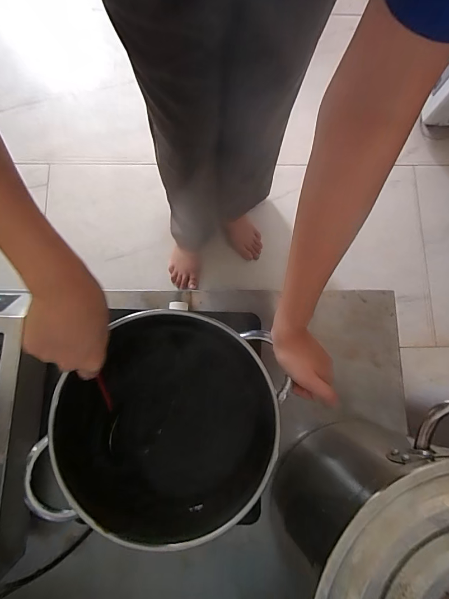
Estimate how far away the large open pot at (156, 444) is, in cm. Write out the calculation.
Endpoints: (27, 457), (278, 455)
Physical span ~ 34.4 cm
Span in the image = sqrt((278 - 27)**2 + (457 - 455)**2) = 251 px
Focal length ~ 340 px
Depth = focal length * physical span / span in the image = 340 * 34.4 / 251 = 46.6 cm
